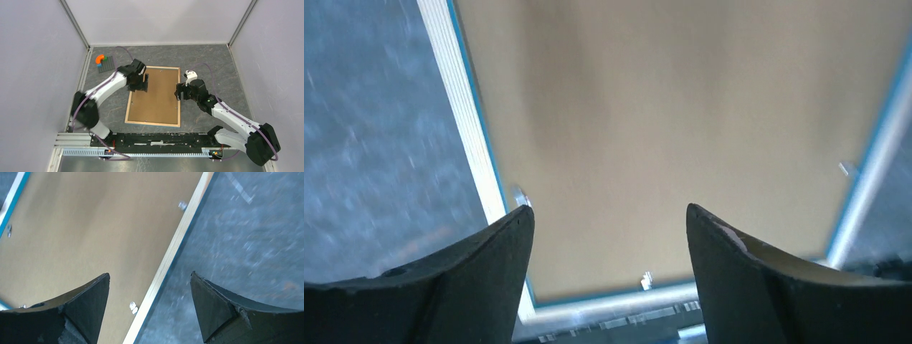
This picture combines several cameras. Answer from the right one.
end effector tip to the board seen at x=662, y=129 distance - 108 mm.
